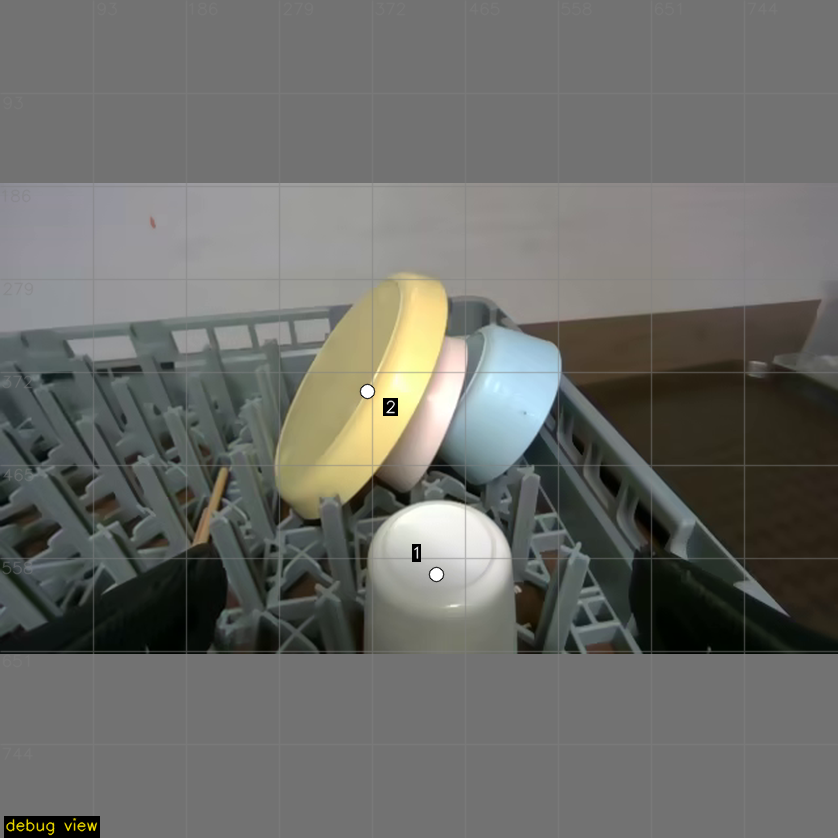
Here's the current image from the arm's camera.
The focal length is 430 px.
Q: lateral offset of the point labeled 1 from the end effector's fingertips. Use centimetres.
0.6 cm to the right.
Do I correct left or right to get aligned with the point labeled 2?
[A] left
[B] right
[A]
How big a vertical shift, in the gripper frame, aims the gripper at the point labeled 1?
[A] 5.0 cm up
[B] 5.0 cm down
[B]
